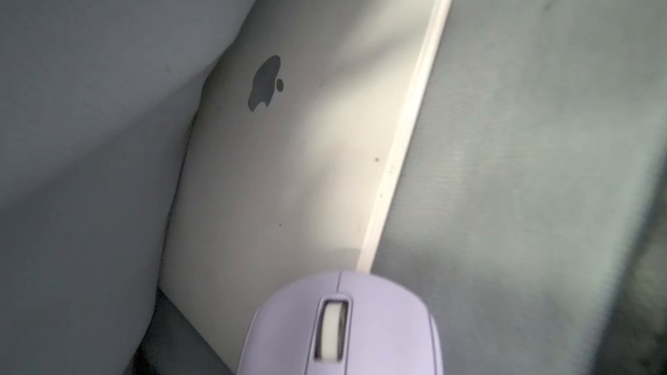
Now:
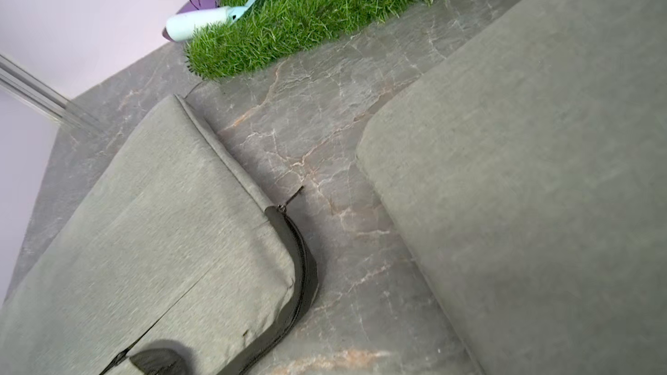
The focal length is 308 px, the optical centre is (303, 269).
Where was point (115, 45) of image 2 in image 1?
out of view
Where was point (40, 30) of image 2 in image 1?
out of view
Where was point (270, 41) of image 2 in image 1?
out of view
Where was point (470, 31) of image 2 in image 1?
out of view
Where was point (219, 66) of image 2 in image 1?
out of view
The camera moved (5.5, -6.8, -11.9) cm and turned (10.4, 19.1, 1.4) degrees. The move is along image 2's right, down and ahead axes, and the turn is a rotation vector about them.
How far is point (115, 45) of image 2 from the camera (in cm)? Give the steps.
In image 1: out of view, so can't triangulate
Estimated depth ~ 49.9 cm
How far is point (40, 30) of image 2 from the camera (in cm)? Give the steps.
In image 1: out of view, so can't triangulate
Estimated depth ~ 49.3 cm
